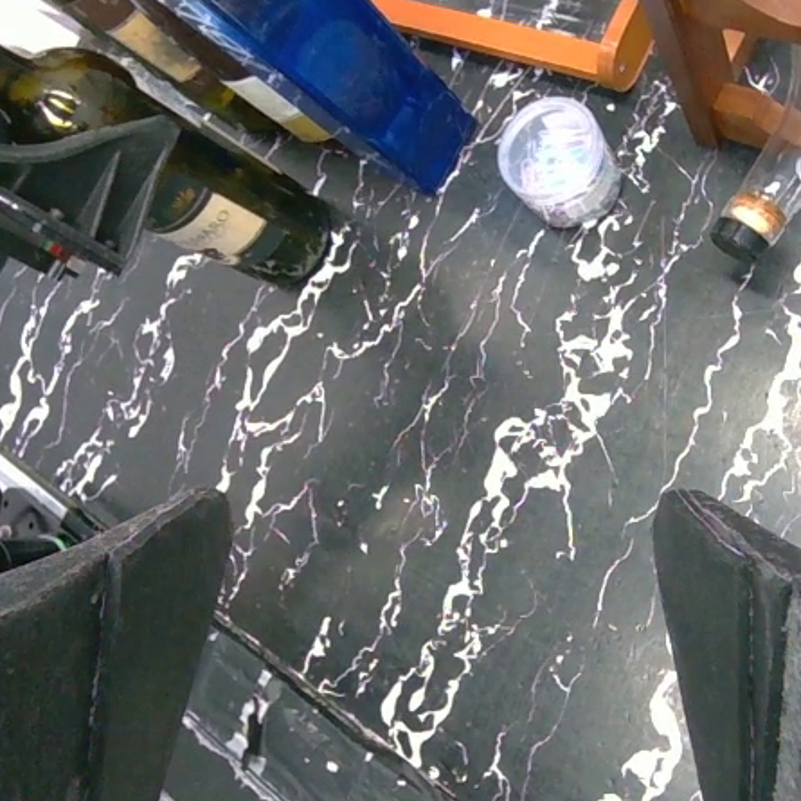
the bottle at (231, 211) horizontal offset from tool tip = 14.2cm left
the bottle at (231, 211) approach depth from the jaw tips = 31.9cm
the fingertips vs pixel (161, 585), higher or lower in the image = higher
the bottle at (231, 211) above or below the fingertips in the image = above
